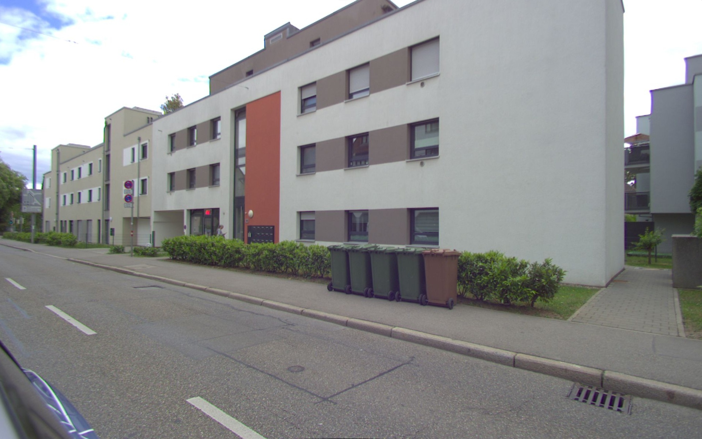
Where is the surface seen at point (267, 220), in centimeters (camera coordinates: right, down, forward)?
(-404, 9, 1883)

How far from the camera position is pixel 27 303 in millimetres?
7622

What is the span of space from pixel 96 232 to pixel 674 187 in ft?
157

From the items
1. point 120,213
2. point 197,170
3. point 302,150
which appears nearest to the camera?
point 302,150

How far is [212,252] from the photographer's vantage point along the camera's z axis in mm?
13481

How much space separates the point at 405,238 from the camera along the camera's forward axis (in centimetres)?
1330

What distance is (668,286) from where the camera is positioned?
31.3ft

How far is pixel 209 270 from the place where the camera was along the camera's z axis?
13292 millimetres

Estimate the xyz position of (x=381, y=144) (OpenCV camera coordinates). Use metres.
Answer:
(1.40, -2.77, 14.06)

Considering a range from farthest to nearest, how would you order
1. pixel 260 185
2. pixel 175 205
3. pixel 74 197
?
pixel 74 197
pixel 175 205
pixel 260 185

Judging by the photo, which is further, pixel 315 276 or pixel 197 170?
pixel 197 170

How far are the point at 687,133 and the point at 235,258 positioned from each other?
81.6 feet

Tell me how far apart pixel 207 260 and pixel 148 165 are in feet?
65.2

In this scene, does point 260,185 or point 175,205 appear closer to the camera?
point 260,185

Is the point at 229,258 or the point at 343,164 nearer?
the point at 229,258

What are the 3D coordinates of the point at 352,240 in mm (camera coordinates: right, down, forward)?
(283, 938, 15501)

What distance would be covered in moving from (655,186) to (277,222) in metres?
21.7

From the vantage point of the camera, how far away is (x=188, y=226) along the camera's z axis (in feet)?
81.3

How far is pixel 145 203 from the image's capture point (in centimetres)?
2965

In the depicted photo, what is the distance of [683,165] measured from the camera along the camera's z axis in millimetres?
20399

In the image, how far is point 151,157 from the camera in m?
29.1

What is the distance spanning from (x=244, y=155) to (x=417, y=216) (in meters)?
11.8

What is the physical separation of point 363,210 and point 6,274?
516 inches
